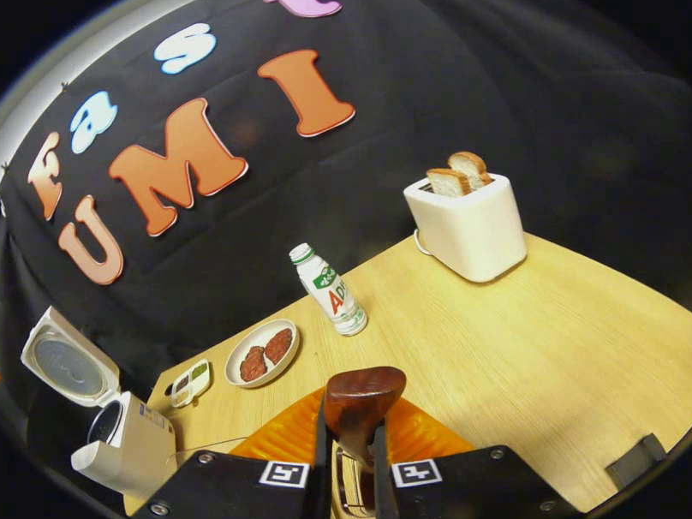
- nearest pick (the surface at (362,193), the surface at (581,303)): The surface at (581,303).
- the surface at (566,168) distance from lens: 558 mm.
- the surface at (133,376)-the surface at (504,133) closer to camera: The surface at (504,133).
